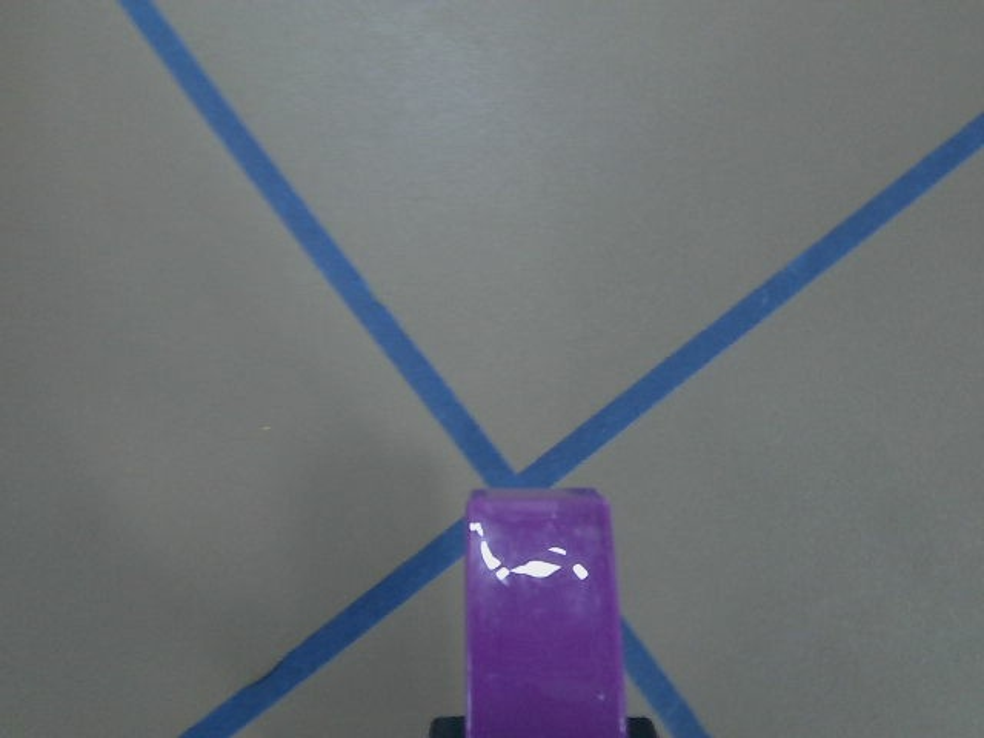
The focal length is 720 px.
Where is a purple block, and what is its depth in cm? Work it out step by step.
Position in the image: (541, 595)
Endpoints: (466, 613), (618, 613)
Size in the image = 618 - 466 = 152 px
Physical size ≈ 3.1 cm
Depth = focal length · physical size / size in the image = 720 · 3.1 / 152 = 14.7 cm
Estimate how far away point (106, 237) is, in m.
0.249
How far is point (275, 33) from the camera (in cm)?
26.1
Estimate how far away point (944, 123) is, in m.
0.257
